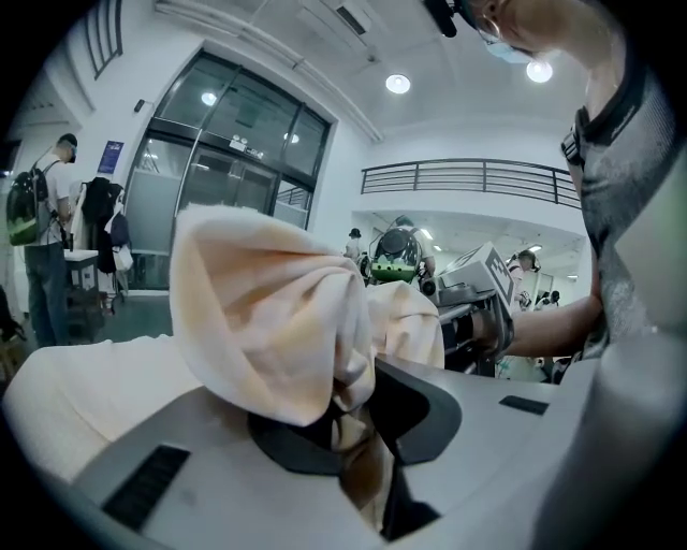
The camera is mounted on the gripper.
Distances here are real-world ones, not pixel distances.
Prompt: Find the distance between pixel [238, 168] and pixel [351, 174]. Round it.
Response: In the real scene, pixel [238, 168] and pixel [351, 174] are separated by 9 ft, point to point.

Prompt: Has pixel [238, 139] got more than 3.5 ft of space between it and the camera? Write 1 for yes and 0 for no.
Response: 1

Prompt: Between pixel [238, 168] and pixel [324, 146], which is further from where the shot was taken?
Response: Of pixel [324, 146] and pixel [238, 168], the one farther from the camera is pixel [324, 146].

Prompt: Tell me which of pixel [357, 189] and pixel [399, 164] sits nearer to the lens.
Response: Out of pixel [357, 189] and pixel [399, 164], closest to the camera is pixel [399, 164].

